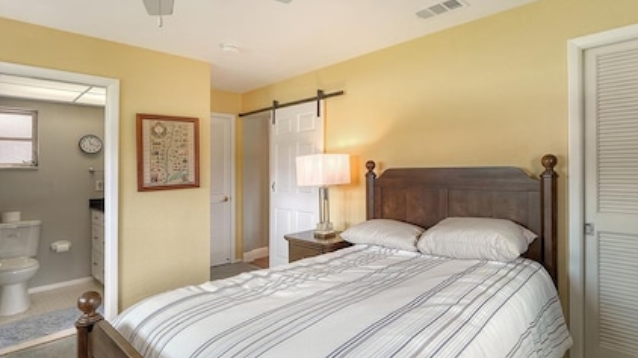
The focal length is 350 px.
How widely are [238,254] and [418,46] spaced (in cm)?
381

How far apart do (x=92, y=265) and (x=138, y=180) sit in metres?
1.93

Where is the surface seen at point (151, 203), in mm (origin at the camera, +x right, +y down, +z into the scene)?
(-1487, 219, 3372)

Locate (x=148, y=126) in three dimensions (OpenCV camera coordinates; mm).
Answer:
(-1492, -476, 3316)

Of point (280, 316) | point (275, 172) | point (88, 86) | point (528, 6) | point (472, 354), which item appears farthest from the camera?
point (275, 172)

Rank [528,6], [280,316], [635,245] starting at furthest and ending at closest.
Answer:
[528,6]
[635,245]
[280,316]

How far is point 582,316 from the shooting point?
2060 mm

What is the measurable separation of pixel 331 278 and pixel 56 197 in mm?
3985

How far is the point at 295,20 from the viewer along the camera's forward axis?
2.61 metres

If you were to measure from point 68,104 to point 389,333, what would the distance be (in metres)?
4.74

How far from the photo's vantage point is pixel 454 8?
2343 millimetres

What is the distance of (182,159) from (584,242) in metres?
3.36

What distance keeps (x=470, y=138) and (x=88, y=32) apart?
312 centimetres

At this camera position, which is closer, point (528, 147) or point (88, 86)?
point (528, 147)

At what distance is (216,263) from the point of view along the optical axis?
504 cm

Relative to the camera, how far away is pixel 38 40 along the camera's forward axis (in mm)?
2841

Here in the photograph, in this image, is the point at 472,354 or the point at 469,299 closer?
the point at 472,354

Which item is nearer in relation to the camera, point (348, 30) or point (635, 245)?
point (635, 245)

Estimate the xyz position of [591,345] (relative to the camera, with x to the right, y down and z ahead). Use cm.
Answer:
(173, 105, 206)

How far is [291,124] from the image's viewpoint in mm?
4155

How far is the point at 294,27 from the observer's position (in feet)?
9.00

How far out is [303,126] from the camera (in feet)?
13.1

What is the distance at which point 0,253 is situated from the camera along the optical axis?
3.81m
